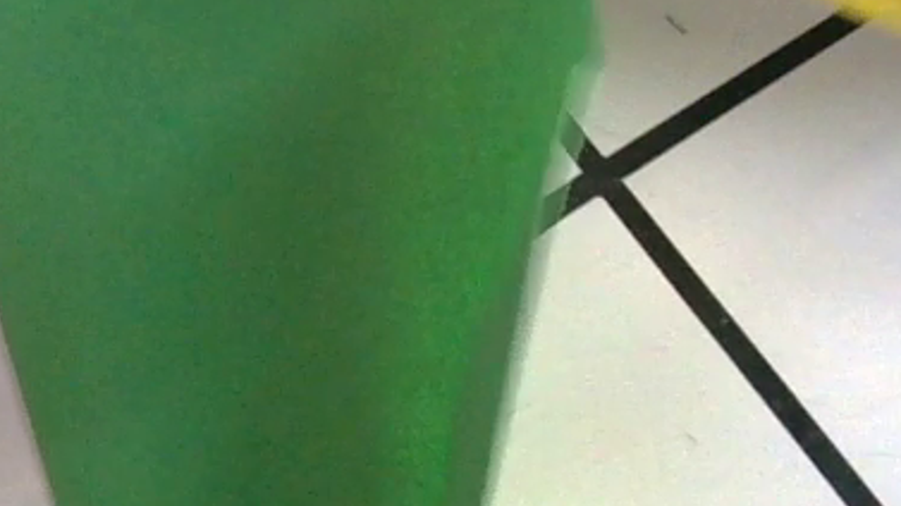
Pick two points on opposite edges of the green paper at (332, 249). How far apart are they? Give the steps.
Actual size ≈ 7.2 cm
Opposite edges: (11, 347), (540, 187)
Apparent size = √((540 - 11)² + (347 - 187)²) = 553 px
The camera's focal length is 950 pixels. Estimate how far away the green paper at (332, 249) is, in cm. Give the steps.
Distance from the camera = focal length · actual size / apparent size = 950 · 7.2 / 553 = 12.4 cm
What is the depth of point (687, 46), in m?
0.138
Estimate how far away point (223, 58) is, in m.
0.130
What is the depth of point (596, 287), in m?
0.126
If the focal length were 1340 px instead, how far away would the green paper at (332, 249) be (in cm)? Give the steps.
Distance from the camera = focal length · actual size / apparent size = 1340 · 7.2 / 553 = 17.4 cm
